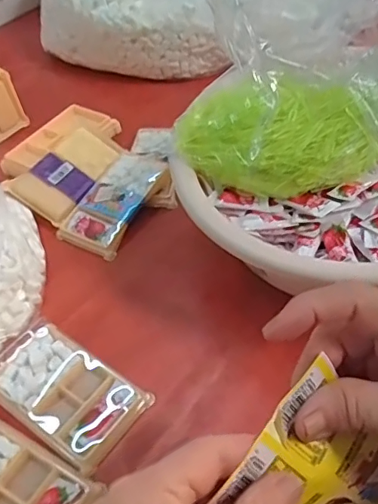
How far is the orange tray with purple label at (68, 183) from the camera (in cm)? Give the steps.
Endpoints: (93, 133), (29, 207)
True span: about 11.7 cm
Span in pixels = sqrt((93 - 29)^2 + (207 - 133)^2) = 98 px
Focal length: about 520 px
Depth = focal length * true span / span in pixels = 520 * 11.7 / 98 = 62.1 cm
